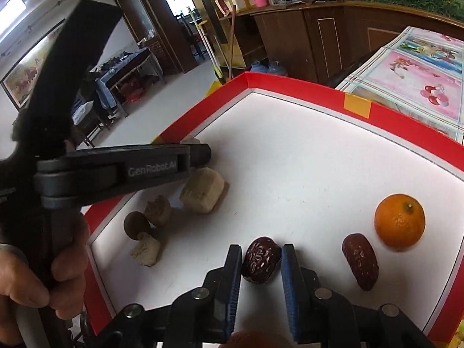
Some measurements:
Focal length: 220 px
Query: In image coordinates, is the dark red date at 261,260 located right or left of the orange at 400,222?
Result: left
Query: Would a 3.3 cm gap between the fingers be too small for the dark red date at 261,260?
Result: no
